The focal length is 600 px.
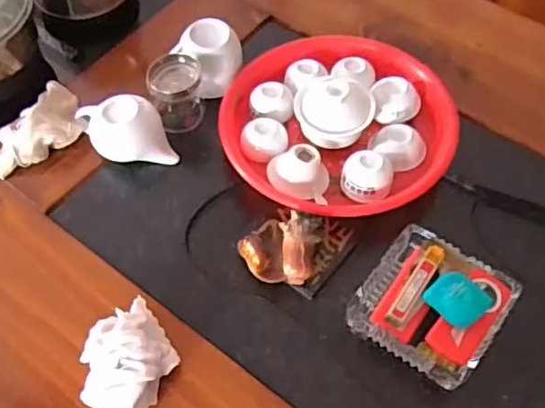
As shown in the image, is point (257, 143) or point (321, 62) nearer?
point (257, 143)

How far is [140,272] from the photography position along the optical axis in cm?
60.9

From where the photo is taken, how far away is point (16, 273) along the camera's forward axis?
23.64 inches

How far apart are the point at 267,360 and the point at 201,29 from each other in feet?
1.268

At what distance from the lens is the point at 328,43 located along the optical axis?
0.755 meters

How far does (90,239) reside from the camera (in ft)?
2.062

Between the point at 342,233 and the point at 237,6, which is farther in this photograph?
the point at 237,6

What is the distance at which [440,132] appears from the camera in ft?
2.248

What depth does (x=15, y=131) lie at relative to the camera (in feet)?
2.249

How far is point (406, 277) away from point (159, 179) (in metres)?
0.290

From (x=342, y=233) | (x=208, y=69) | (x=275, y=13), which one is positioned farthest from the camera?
(x=275, y=13)

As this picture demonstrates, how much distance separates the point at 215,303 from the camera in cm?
59.1

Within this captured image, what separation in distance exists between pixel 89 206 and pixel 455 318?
1.293ft

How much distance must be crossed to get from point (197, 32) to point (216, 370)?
387mm

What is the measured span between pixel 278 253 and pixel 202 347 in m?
0.122

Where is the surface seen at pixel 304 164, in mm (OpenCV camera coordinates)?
(32, -40, 641)

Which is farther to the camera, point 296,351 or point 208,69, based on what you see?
point 208,69

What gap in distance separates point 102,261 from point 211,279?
116 millimetres

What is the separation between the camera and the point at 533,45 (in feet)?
2.556

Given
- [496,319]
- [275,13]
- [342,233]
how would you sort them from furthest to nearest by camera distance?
[275,13] → [342,233] → [496,319]

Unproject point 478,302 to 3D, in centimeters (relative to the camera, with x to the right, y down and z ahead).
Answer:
(18.0, 8.7, 53.5)

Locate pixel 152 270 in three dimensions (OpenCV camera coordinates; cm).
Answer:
(-12.4, 6.9, 61.1)

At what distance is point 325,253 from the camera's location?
0.616 meters
